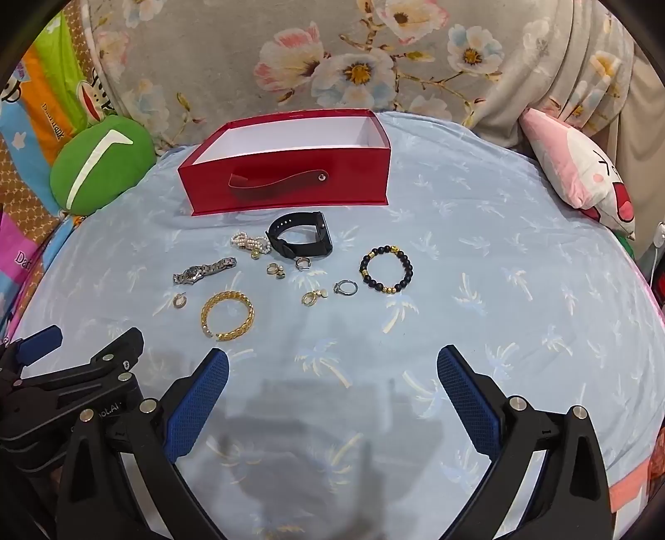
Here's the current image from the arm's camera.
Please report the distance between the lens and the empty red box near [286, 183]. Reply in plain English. The empty red box near [286, 183] is at a depth of 33.3 cm.
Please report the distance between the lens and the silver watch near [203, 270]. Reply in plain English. The silver watch near [203, 270] is at a depth of 29.0 cm.
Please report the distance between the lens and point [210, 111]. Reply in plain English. Point [210, 111] is at a depth of 54.3 cm.
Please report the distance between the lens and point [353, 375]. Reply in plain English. Point [353, 375] is at a depth of 21.0 cm.
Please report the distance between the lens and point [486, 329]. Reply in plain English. Point [486, 329] is at a depth of 23.1 cm.
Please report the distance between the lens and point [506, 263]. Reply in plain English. Point [506, 263] is at a depth of 29.1 cm.
